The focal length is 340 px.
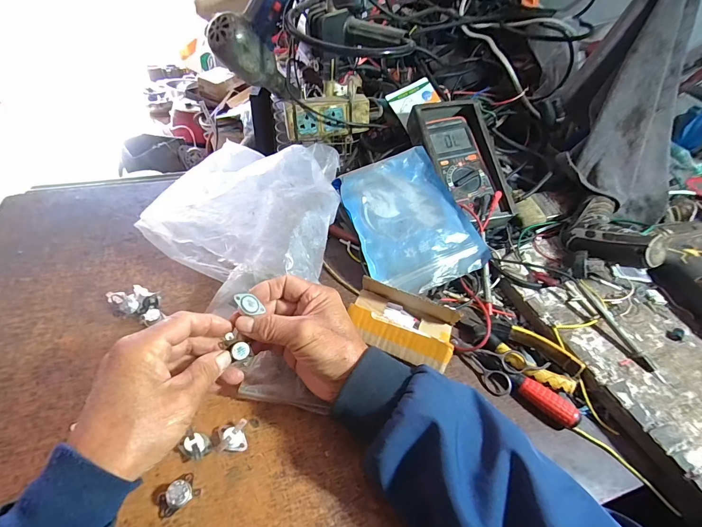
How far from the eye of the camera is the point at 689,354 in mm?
399

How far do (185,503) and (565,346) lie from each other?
407 mm

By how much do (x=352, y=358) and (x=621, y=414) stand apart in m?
0.287

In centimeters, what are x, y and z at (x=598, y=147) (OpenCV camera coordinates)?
(38.9, -18.2, 54.1)

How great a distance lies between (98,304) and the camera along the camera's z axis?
40.7 cm

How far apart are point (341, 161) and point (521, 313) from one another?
405 mm

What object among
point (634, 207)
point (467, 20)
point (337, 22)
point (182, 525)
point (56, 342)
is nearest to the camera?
point (182, 525)

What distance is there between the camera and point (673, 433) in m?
0.326

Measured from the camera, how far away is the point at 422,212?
1.602 ft

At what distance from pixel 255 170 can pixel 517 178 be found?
1.546 feet

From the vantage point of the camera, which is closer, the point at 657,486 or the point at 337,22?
the point at 657,486

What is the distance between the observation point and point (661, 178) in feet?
1.889

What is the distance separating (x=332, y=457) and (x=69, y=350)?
296mm

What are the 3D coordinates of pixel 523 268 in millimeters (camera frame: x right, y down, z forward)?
(240, 8, 479)

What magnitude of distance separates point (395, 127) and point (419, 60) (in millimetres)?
176

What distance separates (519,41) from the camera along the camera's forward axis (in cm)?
77.8

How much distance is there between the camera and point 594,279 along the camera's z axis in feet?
1.567

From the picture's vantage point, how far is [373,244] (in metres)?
0.471

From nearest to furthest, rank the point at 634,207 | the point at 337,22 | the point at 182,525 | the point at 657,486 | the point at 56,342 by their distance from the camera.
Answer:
the point at 182,525, the point at 657,486, the point at 56,342, the point at 337,22, the point at 634,207

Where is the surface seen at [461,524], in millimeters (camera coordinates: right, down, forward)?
(75, 177, 234)

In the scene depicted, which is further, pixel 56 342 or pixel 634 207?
pixel 634 207

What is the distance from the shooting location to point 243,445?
1.013 ft

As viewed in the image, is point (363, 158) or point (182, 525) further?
point (363, 158)
